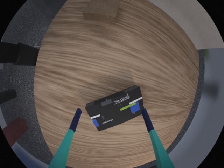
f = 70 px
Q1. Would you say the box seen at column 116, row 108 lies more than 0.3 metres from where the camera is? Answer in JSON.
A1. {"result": false}

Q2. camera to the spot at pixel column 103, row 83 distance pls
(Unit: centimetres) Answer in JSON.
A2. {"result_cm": 17.5}

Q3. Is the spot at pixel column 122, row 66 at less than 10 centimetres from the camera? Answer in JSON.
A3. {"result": false}

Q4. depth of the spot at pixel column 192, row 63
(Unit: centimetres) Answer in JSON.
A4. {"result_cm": 24.0}

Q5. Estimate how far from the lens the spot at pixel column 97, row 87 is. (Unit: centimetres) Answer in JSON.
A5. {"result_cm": 17.5}

